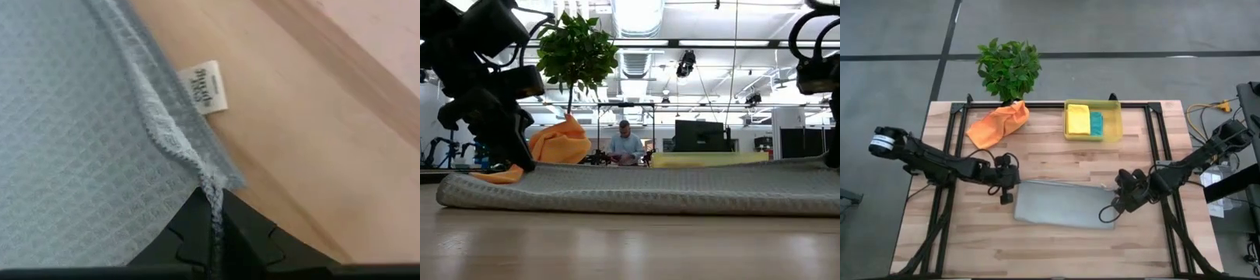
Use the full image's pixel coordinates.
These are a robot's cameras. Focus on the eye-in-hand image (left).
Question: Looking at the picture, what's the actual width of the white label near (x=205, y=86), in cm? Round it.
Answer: I'd say 2cm.

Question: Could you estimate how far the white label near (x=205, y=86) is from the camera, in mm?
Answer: Estimated at 152mm.

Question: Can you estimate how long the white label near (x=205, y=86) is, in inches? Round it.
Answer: It's about 1in long.

